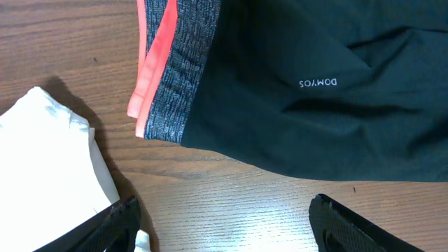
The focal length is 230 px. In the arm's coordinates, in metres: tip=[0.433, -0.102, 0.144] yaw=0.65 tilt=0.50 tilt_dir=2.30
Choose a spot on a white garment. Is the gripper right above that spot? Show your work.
White garment: at (58, 189)
Going straight down, the gripper lands at: (230, 162)
Error right in the picture ≈ -0.164 m
Error up in the picture ≈ -0.025 m
Picture right, in the arm's axes = (cos(yaw), sin(yaw)) = (cos(0.65), sin(0.65)) = (0.796, 0.605)
Picture up, in the arm's axes = (-sin(yaw), cos(yaw)) = (-0.605, 0.796)
Move = error right · picture right + error up · picture up = -0.164 · (0.796, 0.605) + (-0.025) · (-0.605, 0.796) = (-0.115, -0.119) m
Goal = tip + move = (0.433, -0.102) + (-0.115, -0.119) = (0.318, -0.221) m
Length of the move = √((-0.115)² + (-0.119)²) = 0.165 m
Lined up (within 0.02 m)? 0.165 ≥ 0.02, so no
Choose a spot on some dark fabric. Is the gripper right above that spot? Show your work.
Dark fabric: at (320, 102)
Going straight down, the gripper lands at: (230, 162)
Error right in the picture ≈ 0.095 m
Error up in the picture ≈ 0.064 m
Picture right, in the arm's axes = (cos(yaw), sin(yaw)) = (cos(0.65), sin(0.65)) = (0.796, 0.605)
Picture up, in the arm's axes = (-sin(yaw), cos(yaw)) = (-0.605, 0.796)
Move = error right · picture right + error up · picture up = 0.095 · (0.796, 0.605) + 0.064 · (-0.605, 0.796) = (0.037, 0.108) m
Goal = tip + move = (0.433, -0.102) + (0.037, 0.108) = (0.470, 0.006) m
Length of the move = √(0.037² + 0.108²) = 0.114 m
Lined up (within 0.02 m)? 0.114 ≥ 0.02, so no
